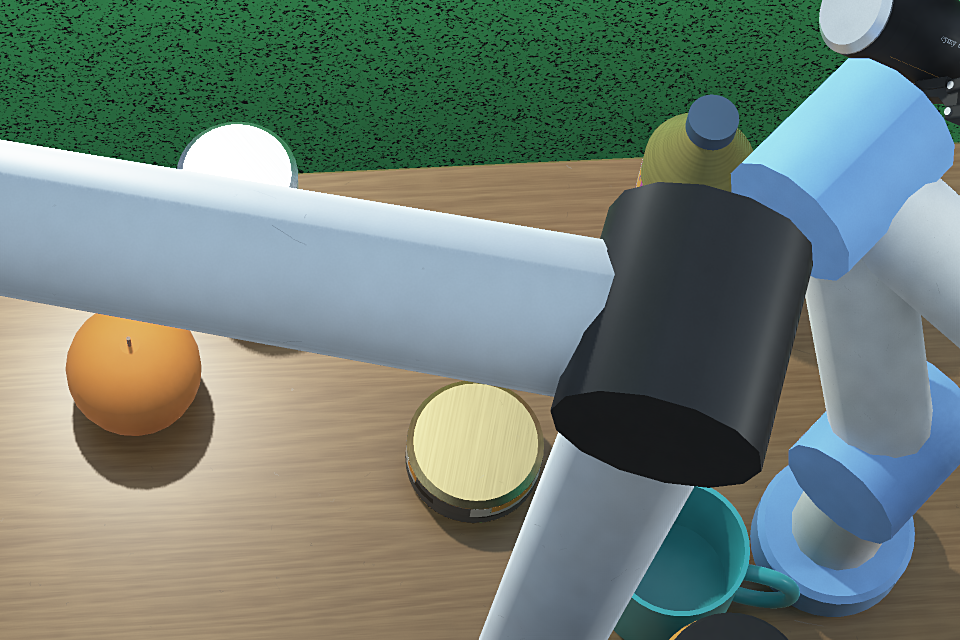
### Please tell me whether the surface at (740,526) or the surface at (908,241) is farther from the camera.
The surface at (740,526) sits farther back.

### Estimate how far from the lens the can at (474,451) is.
Looks like 5.0 feet.

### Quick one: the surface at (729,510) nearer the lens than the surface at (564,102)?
yes

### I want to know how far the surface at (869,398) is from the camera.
Maybe 4.3 feet.

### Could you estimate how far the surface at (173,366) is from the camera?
Looks like 4.9 feet.

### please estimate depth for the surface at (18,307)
Estimated at 5.2 feet.

